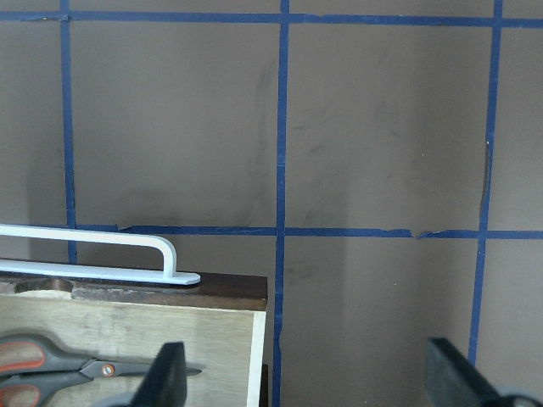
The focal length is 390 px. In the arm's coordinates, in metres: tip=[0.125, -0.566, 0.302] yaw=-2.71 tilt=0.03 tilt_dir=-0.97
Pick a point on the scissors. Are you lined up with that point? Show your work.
Scissors: at (52, 370)
Where the gripper would land: (285, 237)
Gap right in the image ≈ -0.207 m
Gap up in the image ≈ -0.093 m
Image right, in the arm's axes = (cos(yaw), sin(yaw)) = (cos(-2.71), sin(-2.71)) = (-0.908, -0.418)
Image up, in the arm's axes = (-sin(yaw), cos(yaw)) = (0.418, -0.908)
Move = gap right * image right + gap up * image up = -0.207 * (-0.908, -0.418) + (-0.093) * (0.418, -0.908) = (0.149, 0.171) m
New position = tip + move = (0.125, -0.566) + (0.149, 0.171) = (0.274, -0.395) m
Length of the move = sqrt(0.149^2 + 0.171^2) = 0.227 m
Lined up (within 0.02 m)? 0.227 >= 0.02, so no
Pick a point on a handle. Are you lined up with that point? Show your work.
Handle: at (102, 236)
Where the gripper would land: (285, 237)
Gap right in the image ≈ -0.145 m
Gap up in the image ≈ 0.026 m
Image right, in the arm's axes = (cos(yaw), sin(yaw)) = (cos(-2.71), sin(-2.71)) = (-0.908, -0.418)
Image up, in the arm's axes = (-sin(yaw), cos(yaw)) = (0.418, -0.908)
Move = gap right * image right + gap up * image up = -0.145 * (-0.908, -0.418) + 0.026 * (0.418, -0.908) = (0.143, 0.037) m
New position = tip + move = (0.125, -0.566) + (0.143, 0.037) = (0.268, -0.529) m
Length of the move = sqrt(0.143^2 + 0.037^2) = 0.148 m
Lined up (within 0.02 m)? 0.148 >= 0.02, so no
